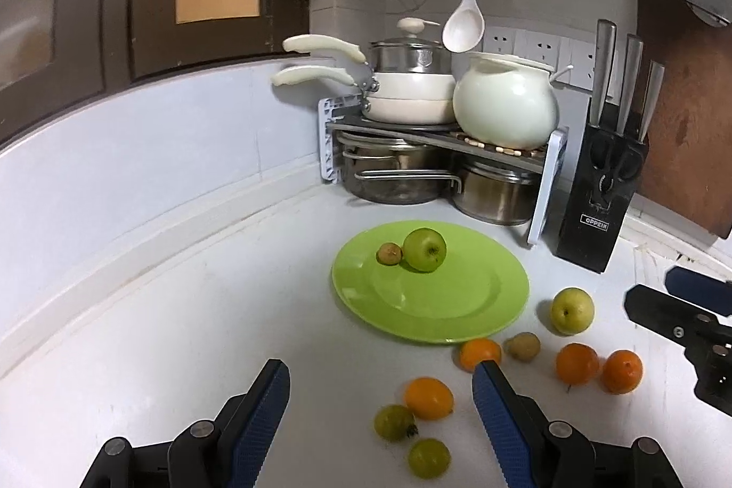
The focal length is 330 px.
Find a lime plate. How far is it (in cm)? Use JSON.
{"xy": [470, 310], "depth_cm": 33.0}
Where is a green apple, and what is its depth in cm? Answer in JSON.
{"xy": [425, 249], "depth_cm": 35.9}
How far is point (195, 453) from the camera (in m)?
0.06
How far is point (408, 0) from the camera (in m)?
0.44
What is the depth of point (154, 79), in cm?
33.0
